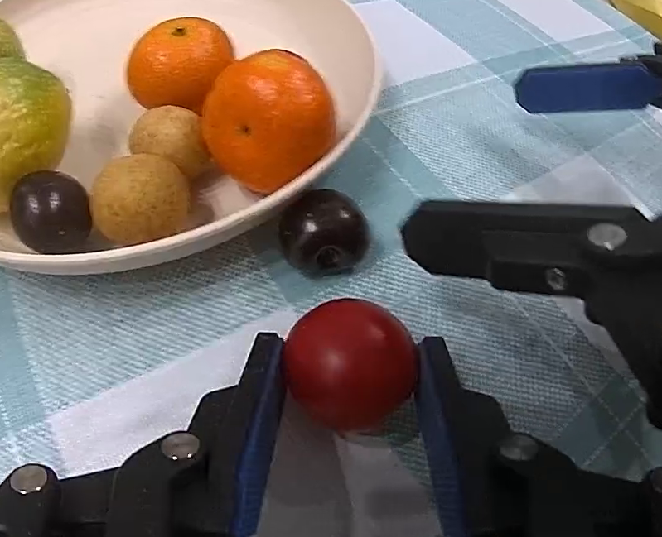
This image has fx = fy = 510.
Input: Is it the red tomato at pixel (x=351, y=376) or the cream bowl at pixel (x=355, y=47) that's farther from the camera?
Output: That's the cream bowl.
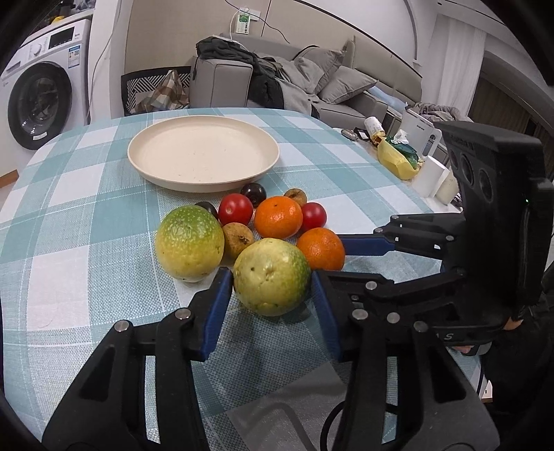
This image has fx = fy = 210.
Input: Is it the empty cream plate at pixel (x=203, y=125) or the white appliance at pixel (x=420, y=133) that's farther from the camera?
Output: That's the white appliance.
